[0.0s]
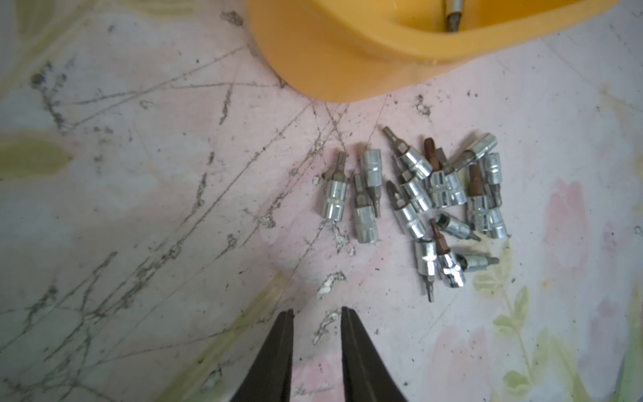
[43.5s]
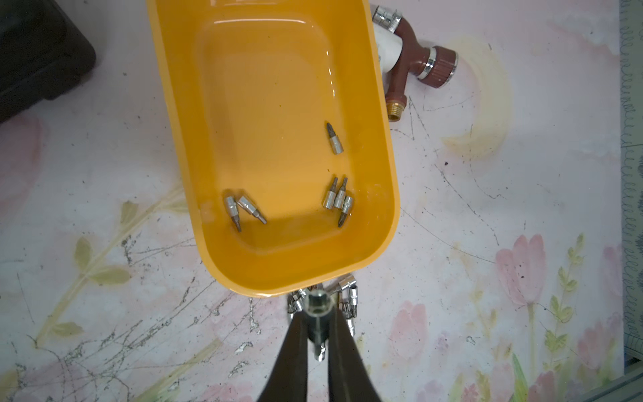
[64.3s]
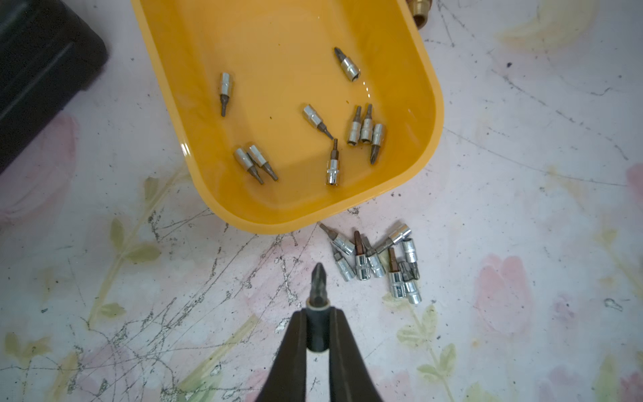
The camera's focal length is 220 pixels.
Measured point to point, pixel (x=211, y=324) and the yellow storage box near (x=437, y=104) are 233 millimetres apart.
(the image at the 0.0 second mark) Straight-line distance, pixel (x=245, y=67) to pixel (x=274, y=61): 19 millimetres.
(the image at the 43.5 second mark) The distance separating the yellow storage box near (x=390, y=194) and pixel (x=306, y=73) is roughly 146 millimetres.
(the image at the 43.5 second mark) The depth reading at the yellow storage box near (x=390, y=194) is 199 millimetres.
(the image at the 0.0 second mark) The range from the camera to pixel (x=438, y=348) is 137 millimetres.
